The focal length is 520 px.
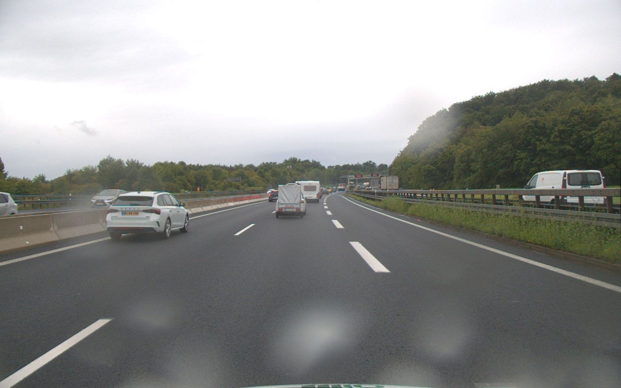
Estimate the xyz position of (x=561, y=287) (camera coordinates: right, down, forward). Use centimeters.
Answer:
(395, 149, 841)

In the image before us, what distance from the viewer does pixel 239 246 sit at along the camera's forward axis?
1426cm

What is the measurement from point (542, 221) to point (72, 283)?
12106 millimetres

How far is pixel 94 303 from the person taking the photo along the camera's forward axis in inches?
284

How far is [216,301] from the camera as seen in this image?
7273 millimetres

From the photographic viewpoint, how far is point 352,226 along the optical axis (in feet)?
75.3

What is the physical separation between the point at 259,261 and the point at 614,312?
22.0 ft

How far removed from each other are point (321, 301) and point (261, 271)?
2.86m

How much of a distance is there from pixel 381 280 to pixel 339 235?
8952 millimetres

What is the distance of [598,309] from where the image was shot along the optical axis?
22.6ft

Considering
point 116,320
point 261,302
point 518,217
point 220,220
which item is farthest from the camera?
point 220,220

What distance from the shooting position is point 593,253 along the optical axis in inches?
469

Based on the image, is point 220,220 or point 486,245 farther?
point 220,220

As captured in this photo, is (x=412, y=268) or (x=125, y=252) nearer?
(x=412, y=268)

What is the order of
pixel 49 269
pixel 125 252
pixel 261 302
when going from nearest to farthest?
pixel 261 302
pixel 49 269
pixel 125 252

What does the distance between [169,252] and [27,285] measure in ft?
14.5

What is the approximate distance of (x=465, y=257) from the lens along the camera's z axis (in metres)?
12.3

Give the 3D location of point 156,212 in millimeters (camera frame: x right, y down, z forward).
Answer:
(-4673, 612, 15364)

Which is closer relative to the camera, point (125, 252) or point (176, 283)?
point (176, 283)

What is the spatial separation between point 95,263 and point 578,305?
9.12m

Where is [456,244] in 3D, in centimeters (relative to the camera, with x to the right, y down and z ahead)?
(418, 152, 1552)

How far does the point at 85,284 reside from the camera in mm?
8647

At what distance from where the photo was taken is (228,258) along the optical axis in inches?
469
